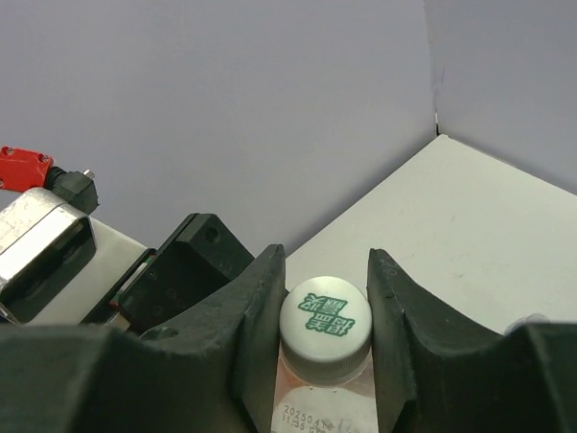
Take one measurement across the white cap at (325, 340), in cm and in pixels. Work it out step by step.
Actual size ≈ 3.2 cm
Edge pixels: (325, 276), (325, 384)
Apparent size = 384 − 276 = 108 px
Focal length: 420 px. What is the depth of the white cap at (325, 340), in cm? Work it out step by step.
Depth = focal length × actual size ÷ apparent size = 420 × 3.2 ÷ 108 = 12.4 cm
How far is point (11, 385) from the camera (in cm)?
3.1
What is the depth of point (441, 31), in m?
0.810
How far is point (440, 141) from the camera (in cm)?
99.4
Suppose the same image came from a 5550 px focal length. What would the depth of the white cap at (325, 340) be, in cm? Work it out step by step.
Depth = focal length × actual size ÷ apparent size = 5550 × 3.2 ÷ 108 = 164.4 cm
